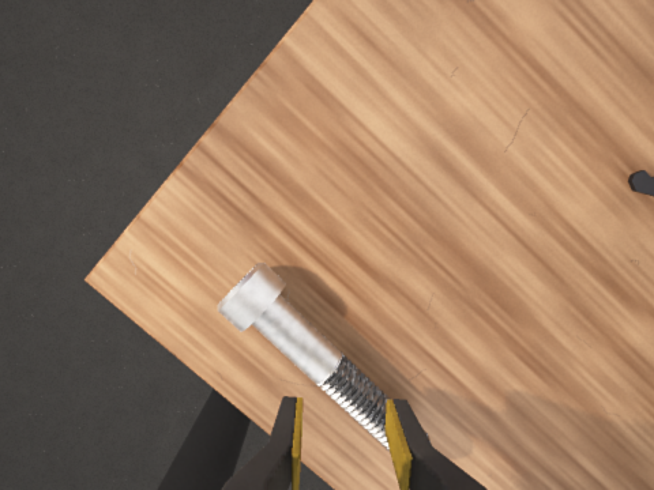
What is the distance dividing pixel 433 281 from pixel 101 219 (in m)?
1.067

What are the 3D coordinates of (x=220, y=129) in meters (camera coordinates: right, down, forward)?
(-0.041, -0.045, 0.140)

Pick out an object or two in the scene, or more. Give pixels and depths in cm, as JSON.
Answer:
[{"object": "bolt", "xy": [305, 347], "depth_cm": 13.4}]

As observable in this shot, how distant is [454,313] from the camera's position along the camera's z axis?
0.152 metres

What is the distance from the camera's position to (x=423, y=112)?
13.9 centimetres

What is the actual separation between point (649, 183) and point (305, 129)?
0.425ft

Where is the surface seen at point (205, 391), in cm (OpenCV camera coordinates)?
(-35.9, 43.0, 106.7)

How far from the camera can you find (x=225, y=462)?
0.521m

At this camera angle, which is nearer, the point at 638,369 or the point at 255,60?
the point at 638,369

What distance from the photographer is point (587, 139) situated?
0.141 m

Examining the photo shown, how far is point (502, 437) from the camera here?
16.2 cm

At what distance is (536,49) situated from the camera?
136 millimetres

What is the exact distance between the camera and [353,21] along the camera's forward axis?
0.134 meters

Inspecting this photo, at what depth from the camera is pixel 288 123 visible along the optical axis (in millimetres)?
140

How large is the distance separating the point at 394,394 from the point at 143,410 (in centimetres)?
116.7

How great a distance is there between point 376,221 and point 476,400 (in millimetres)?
89
